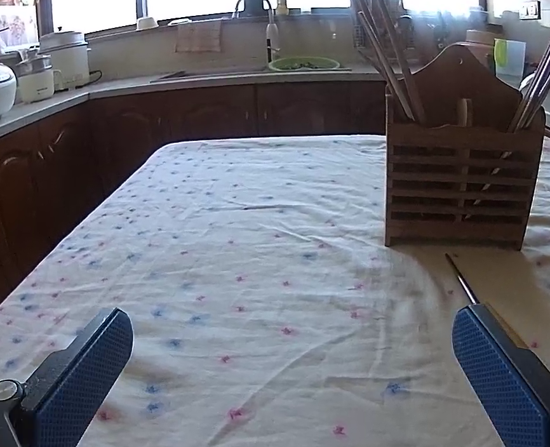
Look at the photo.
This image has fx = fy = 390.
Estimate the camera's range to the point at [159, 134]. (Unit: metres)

About 1.493 metres.

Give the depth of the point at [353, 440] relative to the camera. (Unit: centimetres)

18.0 centimetres or so.

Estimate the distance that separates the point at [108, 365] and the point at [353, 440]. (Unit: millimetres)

My estimate is 143 millimetres.

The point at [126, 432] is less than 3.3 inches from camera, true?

no

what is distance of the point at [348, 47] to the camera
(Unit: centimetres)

It's 176.6 centimetres away.

